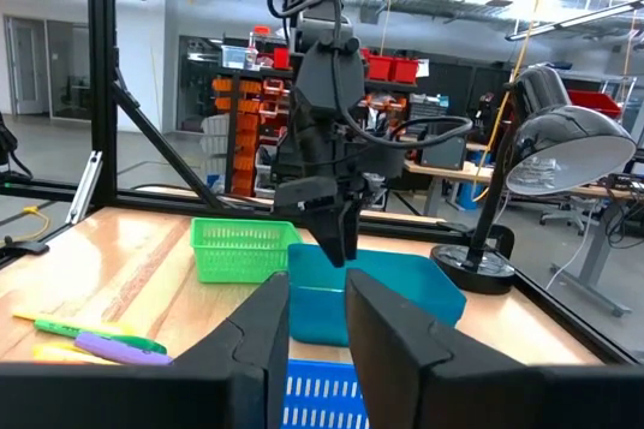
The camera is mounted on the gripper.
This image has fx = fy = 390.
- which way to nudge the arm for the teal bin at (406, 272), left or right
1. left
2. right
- 2
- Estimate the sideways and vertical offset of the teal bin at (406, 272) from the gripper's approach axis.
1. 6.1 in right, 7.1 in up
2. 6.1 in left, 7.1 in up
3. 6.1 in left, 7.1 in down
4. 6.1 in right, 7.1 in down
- 4
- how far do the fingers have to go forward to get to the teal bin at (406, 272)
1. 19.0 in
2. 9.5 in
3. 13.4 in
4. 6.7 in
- 3
